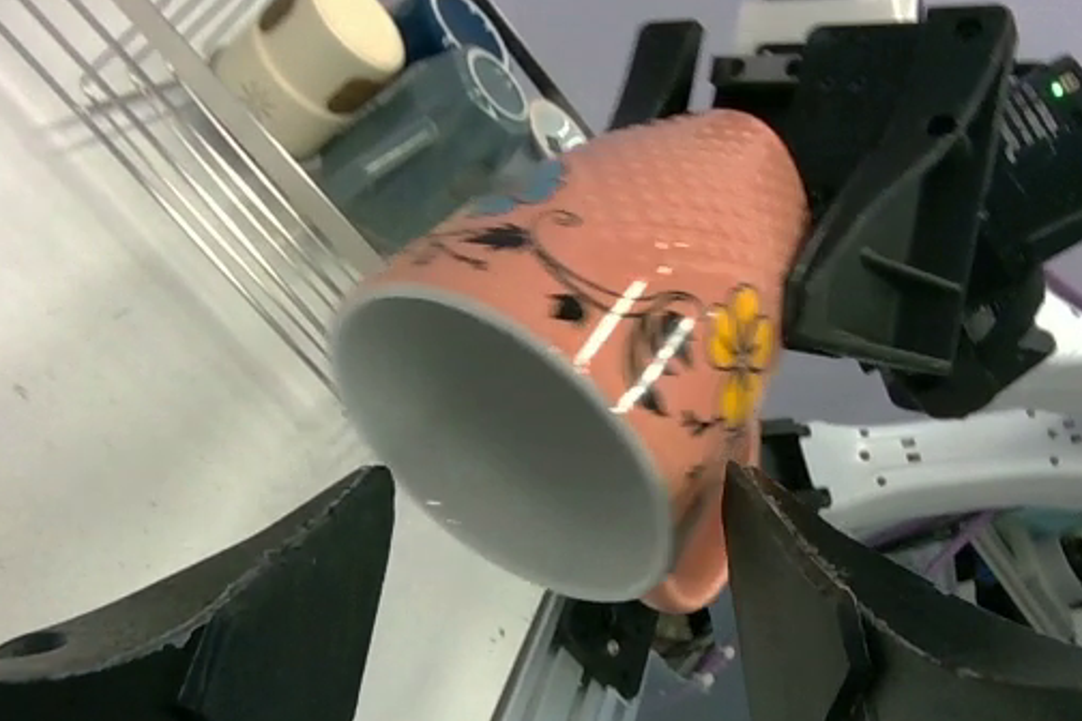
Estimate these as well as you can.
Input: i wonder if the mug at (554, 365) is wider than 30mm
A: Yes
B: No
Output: A
